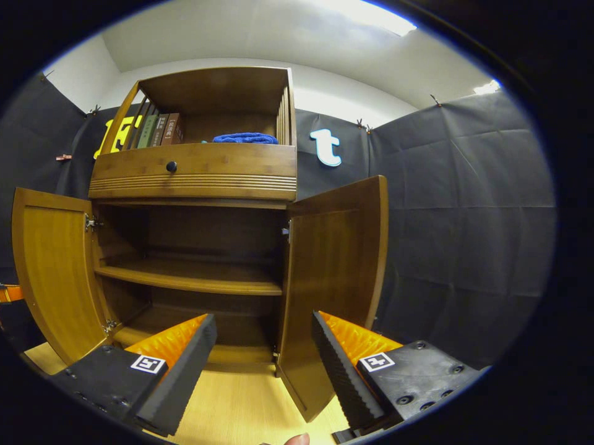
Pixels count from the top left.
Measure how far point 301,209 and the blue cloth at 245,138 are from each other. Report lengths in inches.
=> 12.3
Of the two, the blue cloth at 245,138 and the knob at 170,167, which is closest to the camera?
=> knob
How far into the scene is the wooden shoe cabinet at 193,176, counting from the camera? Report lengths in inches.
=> 15.1
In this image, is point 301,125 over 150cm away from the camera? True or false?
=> False
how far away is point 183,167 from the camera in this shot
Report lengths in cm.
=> 37.8
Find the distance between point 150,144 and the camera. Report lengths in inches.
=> 21.0
